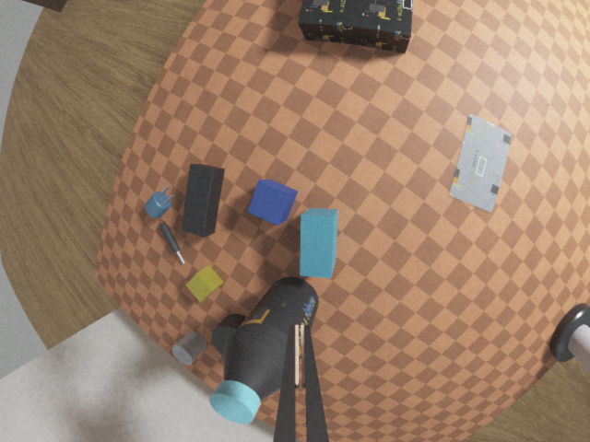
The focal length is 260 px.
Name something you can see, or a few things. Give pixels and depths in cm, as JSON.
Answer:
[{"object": "bottle", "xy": [262, 349], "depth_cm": 15.7}, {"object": "block", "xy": [318, 242], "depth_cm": 21.2}, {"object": "card", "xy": [480, 163], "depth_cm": 20.1}, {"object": "plug", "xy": [171, 240], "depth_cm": 29.1}, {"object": "cube", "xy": [272, 201], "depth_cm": 22.6}, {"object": "box", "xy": [202, 199], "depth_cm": 25.2}]

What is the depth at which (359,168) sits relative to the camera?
233mm

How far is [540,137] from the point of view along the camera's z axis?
17.5cm

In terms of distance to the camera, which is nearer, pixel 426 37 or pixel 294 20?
pixel 426 37

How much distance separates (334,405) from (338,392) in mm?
31

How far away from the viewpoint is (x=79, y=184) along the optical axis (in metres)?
1.335

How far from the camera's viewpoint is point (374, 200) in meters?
0.236

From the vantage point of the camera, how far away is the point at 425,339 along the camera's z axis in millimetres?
247

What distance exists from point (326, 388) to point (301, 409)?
6.7 centimetres

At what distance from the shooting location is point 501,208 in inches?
7.99

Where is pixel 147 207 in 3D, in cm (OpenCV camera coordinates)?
(-17.6, -1.6, 27.2)

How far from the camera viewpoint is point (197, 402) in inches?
17.92

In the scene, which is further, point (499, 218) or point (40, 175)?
point (40, 175)

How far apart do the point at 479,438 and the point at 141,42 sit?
10.874ft

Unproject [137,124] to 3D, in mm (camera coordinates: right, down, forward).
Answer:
(-213, -131, 287)

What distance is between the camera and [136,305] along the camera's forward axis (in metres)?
0.349

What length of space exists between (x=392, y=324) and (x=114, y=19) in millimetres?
2152

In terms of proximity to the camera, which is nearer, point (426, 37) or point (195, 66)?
point (426, 37)
